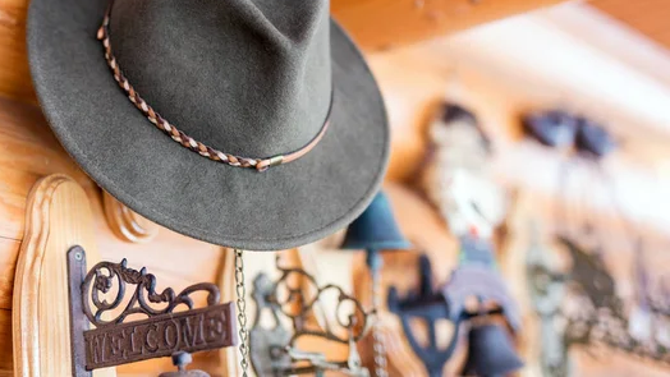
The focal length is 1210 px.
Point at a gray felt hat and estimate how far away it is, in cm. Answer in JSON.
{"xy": [210, 78], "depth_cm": 97.8}
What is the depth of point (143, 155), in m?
0.972
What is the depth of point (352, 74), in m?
1.182
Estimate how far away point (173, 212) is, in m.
0.953
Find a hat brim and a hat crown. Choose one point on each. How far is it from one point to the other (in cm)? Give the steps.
Hat brim: pixel (165, 160), depth ≈ 97.7 cm
Hat crown: pixel (230, 30), depth ≈ 96.7 cm
Offset in the image plane ≈ 11.7 cm
Depth offset = 97.7 − 96.7 = 1.0 cm
Total distance = √(offset in the image plane² + depth offset²) = √(11.7² + 1.0²) = 11.7 cm
